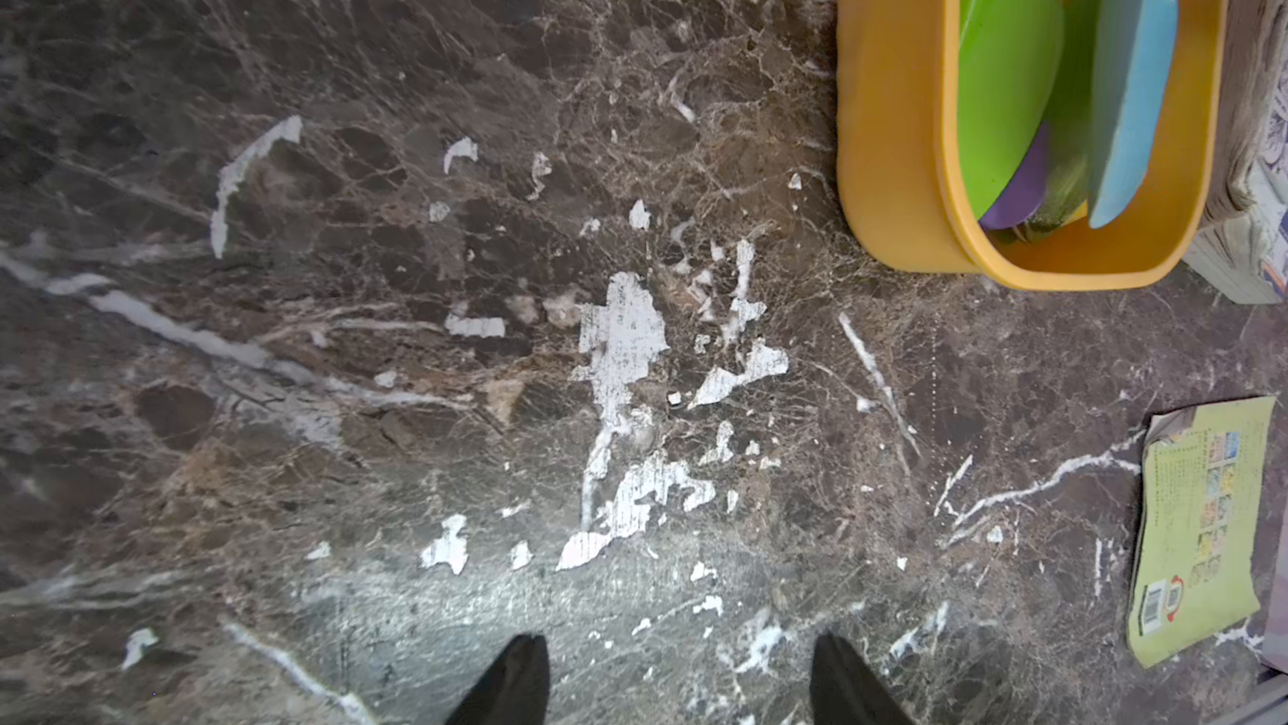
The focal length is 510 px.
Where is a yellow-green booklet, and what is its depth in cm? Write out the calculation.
Pixel: (1204, 448)
Edge pixels: (1191, 644), (1209, 404)
Size in the image = √((1209 - 1191)² + (644 - 404)²) = 241 px
Real size ≈ 17.9 cm
Depth = focal length × real size / size in the image = 510 × 17.9 / 241 = 37.9 cm
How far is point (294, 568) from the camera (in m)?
0.152
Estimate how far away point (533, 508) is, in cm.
18.0
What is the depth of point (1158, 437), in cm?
34.7
